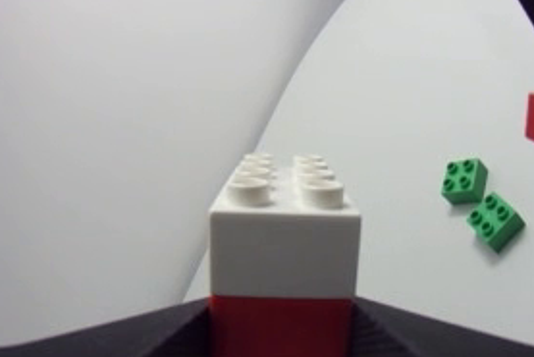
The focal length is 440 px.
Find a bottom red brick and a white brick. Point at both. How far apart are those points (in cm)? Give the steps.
Bottom red brick: pixel (278, 334), depth ≈ 9.7 cm
White brick: pixel (286, 238), depth ≈ 9.5 cm
Offset in the image plane ≈ 2.3 cm
Depth offset = 9.7 − 9.5 = 0.2 cm
Distance = √(offset in the image plane² + depth offset²) = √(2.3² + 0.2²) = 2.3 cm
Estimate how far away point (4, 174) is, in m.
0.541
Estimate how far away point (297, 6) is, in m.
0.874
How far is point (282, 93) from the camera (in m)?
0.832
